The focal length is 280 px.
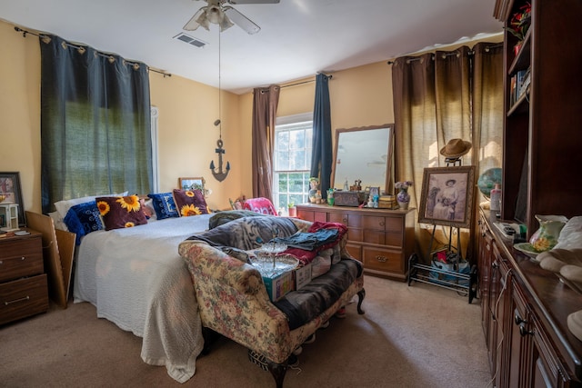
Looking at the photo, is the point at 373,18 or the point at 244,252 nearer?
the point at 244,252

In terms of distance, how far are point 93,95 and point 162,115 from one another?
884 mm

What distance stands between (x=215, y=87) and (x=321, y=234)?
3.48 m

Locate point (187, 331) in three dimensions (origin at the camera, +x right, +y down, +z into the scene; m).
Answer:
(-0.66, 0.88, 1.81)

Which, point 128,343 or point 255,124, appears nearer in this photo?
point 128,343

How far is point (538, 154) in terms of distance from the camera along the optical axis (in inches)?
48.2

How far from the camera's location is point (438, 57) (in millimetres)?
3201

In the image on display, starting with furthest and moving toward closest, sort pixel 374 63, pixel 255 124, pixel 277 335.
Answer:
pixel 255 124
pixel 374 63
pixel 277 335

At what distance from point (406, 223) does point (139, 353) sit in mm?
2747

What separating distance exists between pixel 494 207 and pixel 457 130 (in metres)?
1.44

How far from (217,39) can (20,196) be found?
2.48 meters

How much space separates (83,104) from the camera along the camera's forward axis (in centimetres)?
307

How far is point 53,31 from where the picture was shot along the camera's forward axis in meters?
2.76

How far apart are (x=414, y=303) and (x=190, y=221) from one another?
2.41 meters

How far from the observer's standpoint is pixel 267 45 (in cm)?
315

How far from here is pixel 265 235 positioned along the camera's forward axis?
7.54 feet

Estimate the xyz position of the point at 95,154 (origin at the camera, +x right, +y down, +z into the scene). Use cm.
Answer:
(-220, -44, 318)

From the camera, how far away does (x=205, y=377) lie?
1.70 metres

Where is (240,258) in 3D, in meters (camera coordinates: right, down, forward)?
(-0.32, 0.41, 1.78)

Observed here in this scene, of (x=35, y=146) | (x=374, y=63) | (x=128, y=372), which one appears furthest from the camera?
(x=374, y=63)

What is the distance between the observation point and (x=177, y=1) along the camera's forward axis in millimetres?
2309

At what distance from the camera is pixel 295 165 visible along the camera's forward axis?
457cm

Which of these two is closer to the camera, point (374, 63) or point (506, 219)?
point (506, 219)
